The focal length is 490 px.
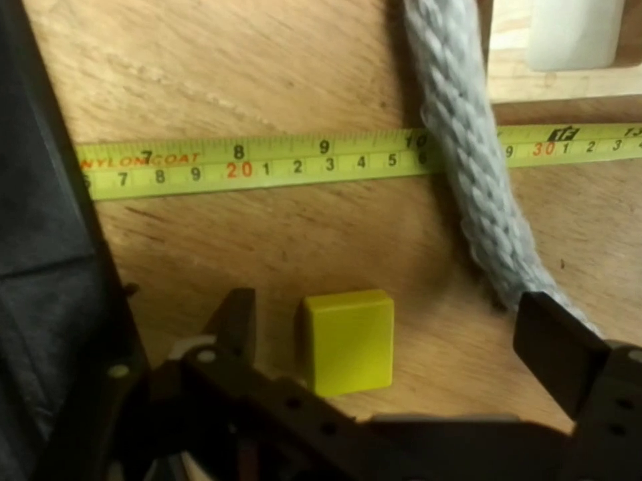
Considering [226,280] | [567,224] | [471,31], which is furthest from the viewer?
[567,224]

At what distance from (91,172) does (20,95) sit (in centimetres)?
2.6

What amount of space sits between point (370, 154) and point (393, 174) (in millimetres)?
10

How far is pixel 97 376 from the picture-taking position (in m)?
0.102

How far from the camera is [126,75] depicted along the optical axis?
124 millimetres

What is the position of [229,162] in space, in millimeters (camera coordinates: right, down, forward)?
(-26, -22, 138)

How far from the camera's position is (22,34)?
0.357ft

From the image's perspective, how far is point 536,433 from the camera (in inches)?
3.72

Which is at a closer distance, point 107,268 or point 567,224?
point 107,268

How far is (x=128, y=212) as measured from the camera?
13.5 centimetres

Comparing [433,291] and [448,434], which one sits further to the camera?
[433,291]

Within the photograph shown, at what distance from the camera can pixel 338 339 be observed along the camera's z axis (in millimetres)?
152

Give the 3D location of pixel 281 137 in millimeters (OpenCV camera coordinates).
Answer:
(-11, -29, 138)

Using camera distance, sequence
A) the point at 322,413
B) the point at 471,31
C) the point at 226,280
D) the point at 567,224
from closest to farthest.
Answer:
the point at 322,413
the point at 471,31
the point at 226,280
the point at 567,224

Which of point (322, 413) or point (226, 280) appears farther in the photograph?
point (226, 280)

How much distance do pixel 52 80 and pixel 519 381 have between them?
0.607ft

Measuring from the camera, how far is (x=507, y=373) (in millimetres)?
188

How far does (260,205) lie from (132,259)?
4.0cm

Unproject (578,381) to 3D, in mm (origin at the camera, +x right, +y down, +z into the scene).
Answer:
(67, 37, 131)

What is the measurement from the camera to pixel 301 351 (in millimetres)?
161

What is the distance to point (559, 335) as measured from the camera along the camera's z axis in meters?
0.138

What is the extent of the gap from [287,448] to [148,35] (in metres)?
0.103
